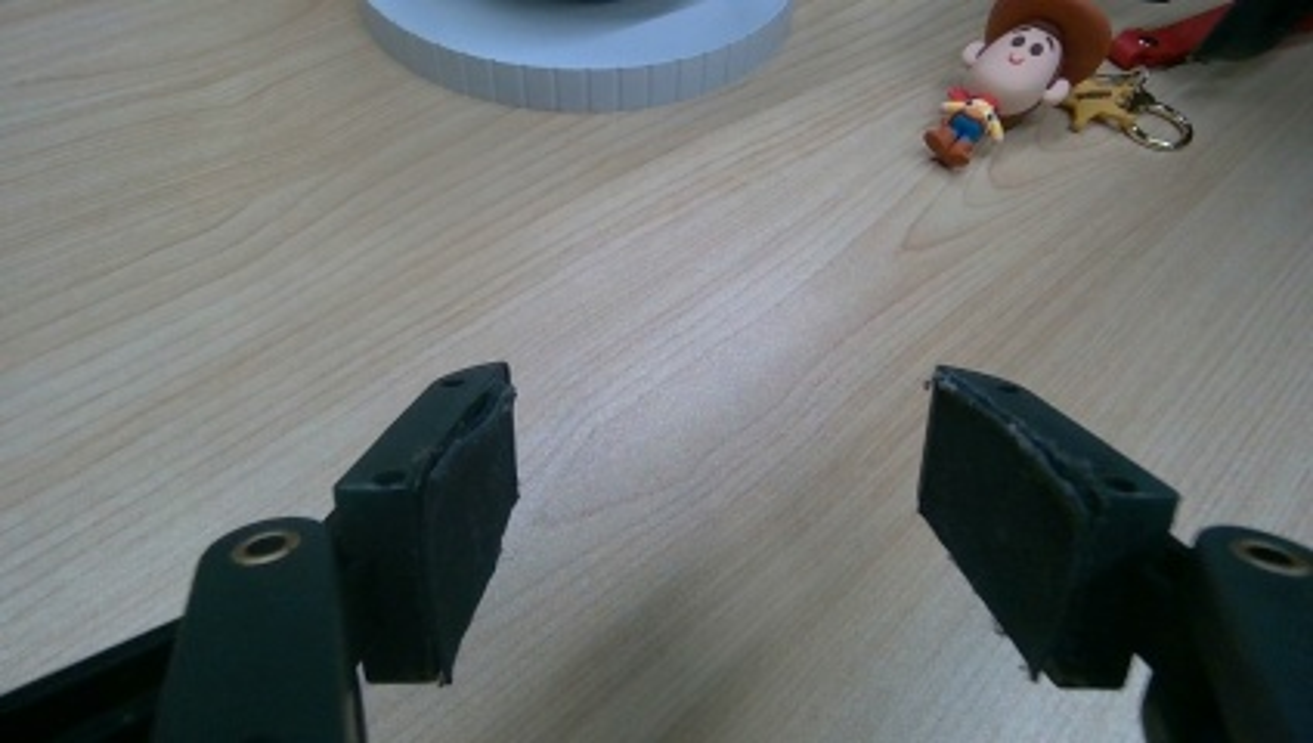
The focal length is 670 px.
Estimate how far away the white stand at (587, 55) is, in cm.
23.2
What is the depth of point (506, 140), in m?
0.21
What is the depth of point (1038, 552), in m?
0.07
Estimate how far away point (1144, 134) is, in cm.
23.3
